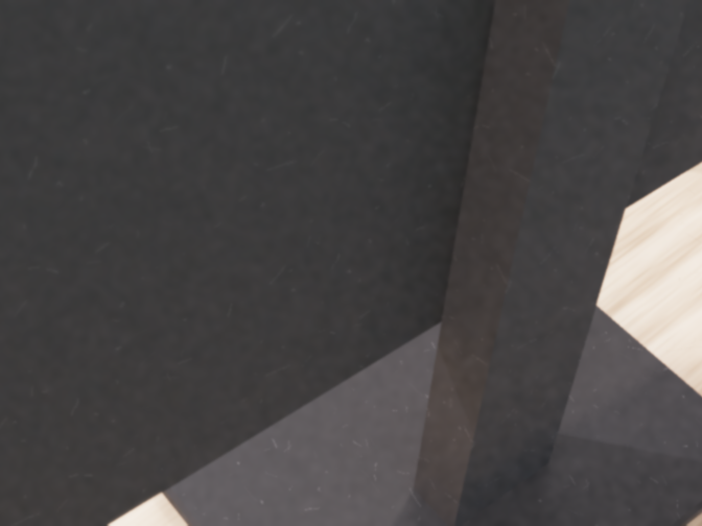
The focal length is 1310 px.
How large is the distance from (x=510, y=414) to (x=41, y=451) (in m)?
0.199

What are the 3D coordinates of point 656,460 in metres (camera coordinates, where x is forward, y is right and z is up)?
(0.562, 0.131, -0.085)

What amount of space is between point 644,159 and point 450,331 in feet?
0.338

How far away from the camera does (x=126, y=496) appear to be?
40.1 centimetres

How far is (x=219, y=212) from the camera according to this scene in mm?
341

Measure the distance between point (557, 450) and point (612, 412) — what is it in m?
0.034

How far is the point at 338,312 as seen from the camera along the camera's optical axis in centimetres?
41.5

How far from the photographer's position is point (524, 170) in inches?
15.11

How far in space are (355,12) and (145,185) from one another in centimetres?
6.8

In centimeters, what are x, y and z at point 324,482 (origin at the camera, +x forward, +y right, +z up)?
(54.5, -1.1, -9.2)

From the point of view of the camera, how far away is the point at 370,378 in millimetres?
583

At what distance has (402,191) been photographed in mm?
394

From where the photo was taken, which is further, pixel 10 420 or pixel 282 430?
pixel 282 430

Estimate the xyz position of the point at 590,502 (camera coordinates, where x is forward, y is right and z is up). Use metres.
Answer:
(0.546, 0.100, -0.100)

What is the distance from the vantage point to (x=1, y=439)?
34.2 cm

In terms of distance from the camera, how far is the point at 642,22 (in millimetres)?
368

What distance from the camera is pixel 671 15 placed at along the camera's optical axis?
1.234ft

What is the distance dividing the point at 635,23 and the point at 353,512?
0.253 m

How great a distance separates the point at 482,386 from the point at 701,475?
14.9 cm
